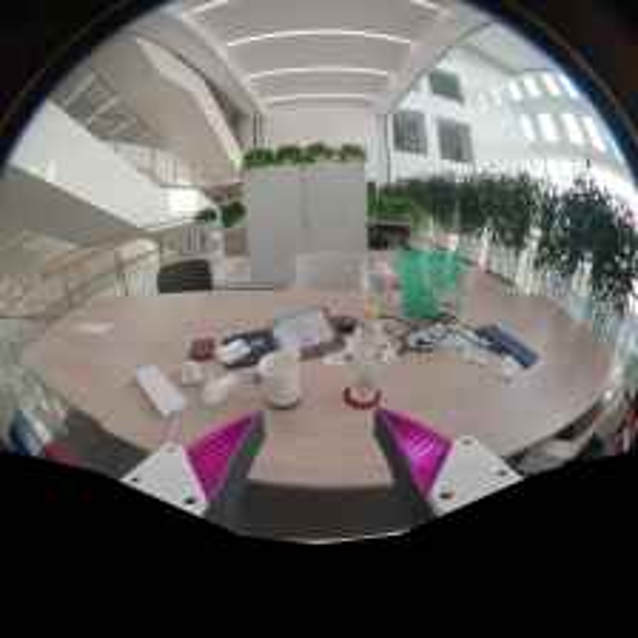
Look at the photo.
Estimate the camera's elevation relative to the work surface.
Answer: ~41.5 centimeters
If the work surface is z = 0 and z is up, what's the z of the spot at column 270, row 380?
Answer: ~9.1 centimeters
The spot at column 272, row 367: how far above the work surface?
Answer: ~7.6 centimeters
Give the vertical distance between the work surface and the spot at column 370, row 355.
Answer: ~13.5 centimeters
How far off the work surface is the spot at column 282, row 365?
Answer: ~7.9 centimeters
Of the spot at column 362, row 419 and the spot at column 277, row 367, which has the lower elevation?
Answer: The spot at column 362, row 419
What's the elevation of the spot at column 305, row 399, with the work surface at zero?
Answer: ~0.0 centimeters
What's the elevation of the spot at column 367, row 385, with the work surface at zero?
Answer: ~5.5 centimeters
